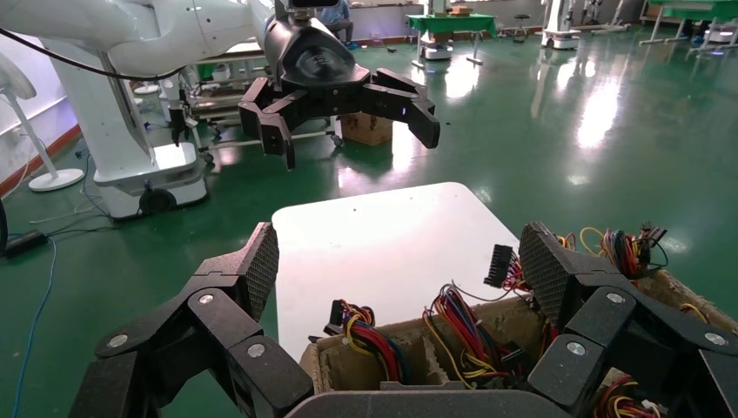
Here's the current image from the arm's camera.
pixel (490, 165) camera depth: 2.62m.
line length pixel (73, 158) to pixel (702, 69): 6.45m.
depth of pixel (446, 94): 3.94m.
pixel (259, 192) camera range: 2.41m.
